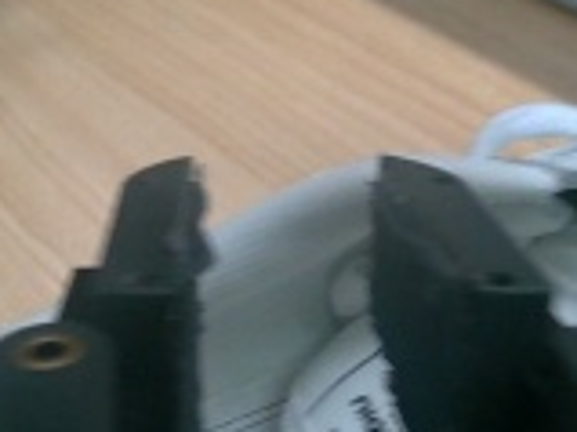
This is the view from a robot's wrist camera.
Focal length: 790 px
Question: Which one is farther, camera-wise: the point at 484,357 or the point at 252,143?
Options: the point at 484,357 | the point at 252,143
Answer: the point at 252,143

Question: 0.13m — is the point at 400,350 closer than that to the camera?
Options: No | Yes
Answer: Yes

Question: Is the point at 38,430 more distant from the camera than 0.12m?
Options: No | Yes
Answer: No

Question: Work out how far the point at 502,30 is from the point at 484,357.
Options: 0.254m | 0.129m
Answer: 0.254m

Question: The point at 252,143 and the point at 99,103: distance?
Options: 0.035m | 0.106m | 0.061m | 0.020m
Answer: 0.061m

Question: What's the z-distance of the point at 502,30 from the camera?
Options: 0.672m | 0.308m | 1.465m
Answer: 0.308m

Question: Would you say the point at 136,303 sits under 0.1m away from the camera?
Options: Yes | No
Answer: Yes

